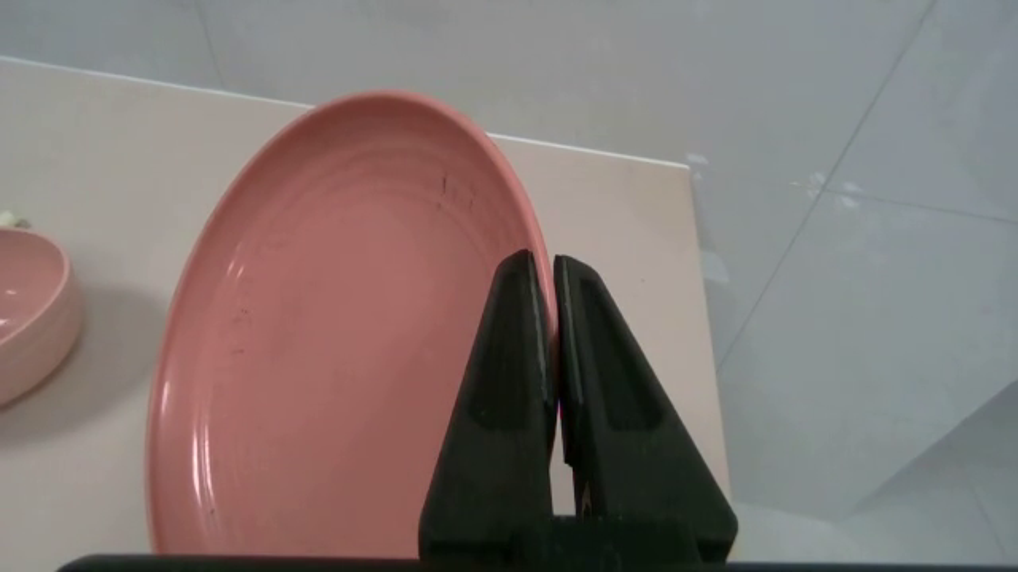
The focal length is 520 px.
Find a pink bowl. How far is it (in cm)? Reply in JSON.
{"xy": [26, 339], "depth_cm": 32.4}
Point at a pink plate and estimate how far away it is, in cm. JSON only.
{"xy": [373, 215], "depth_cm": 18.4}
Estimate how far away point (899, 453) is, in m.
0.954
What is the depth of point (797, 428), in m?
0.956
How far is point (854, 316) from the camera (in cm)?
76.1
